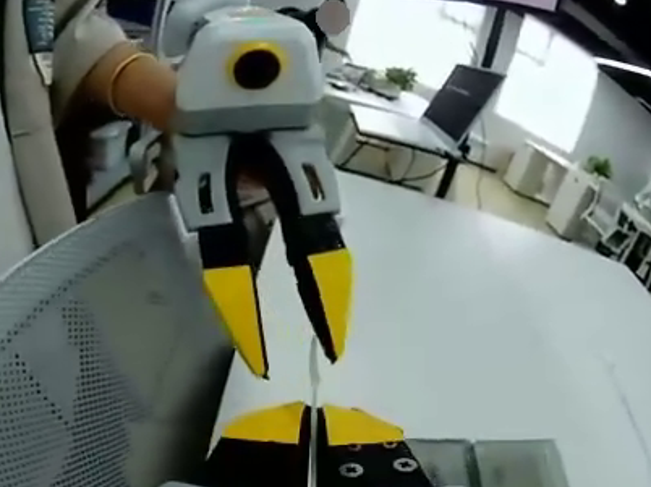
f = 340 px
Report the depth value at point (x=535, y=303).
Around 19.6 inches.

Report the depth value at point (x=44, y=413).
Around 4.7 inches.

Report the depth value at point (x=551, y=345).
Around 16.3 inches.

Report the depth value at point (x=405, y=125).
Around 36.5 inches.

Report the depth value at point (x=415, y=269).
Around 19.4 inches.

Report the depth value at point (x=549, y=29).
Around 138.0 inches.

